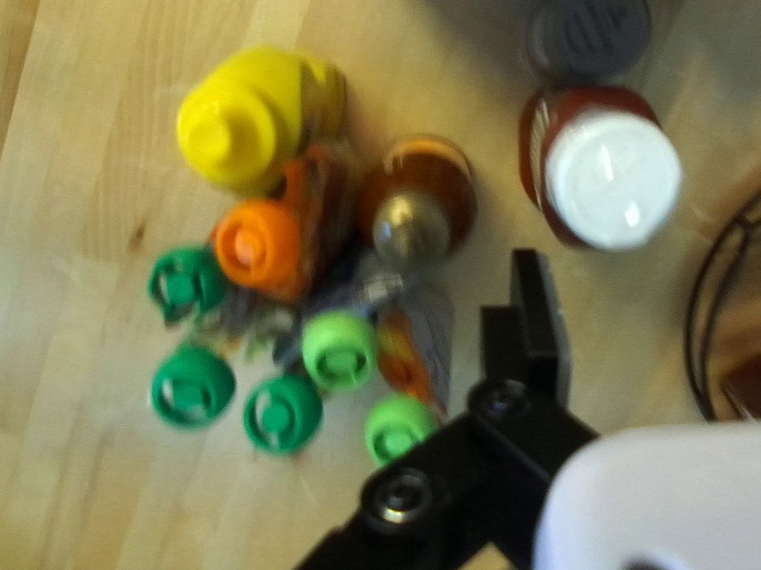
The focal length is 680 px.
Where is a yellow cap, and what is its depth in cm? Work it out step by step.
Location: (228, 130)
Endpoints: (201, 174), (264, 100)
Size in pixels = √((264 − 201)² + (174 − 100)²) = 97 px
True size ≈ 3.9 cm
Distance = focal length × true size / size in pixels = 680 × 3.9 / 97 = 27.3 cm
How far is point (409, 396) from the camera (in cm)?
30.5
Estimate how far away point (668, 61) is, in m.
0.400
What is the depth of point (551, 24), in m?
0.288
